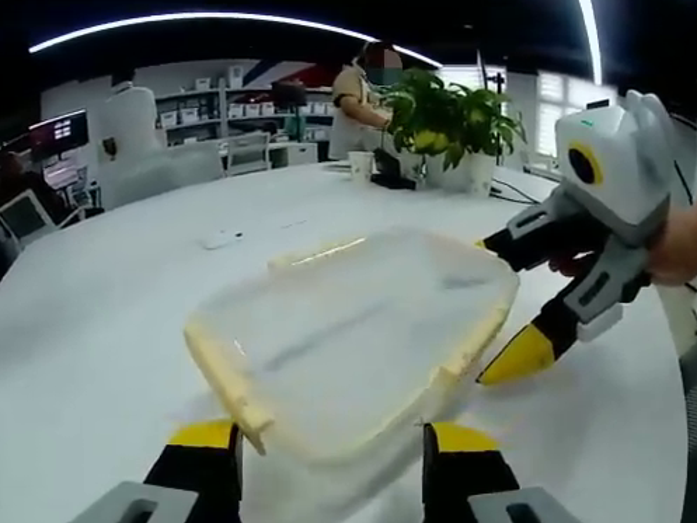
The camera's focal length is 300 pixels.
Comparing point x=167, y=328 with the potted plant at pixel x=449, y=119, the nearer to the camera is point x=167, y=328.
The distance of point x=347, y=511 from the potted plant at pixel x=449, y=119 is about 73.8 cm.
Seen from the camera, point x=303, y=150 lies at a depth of 322.9 cm.
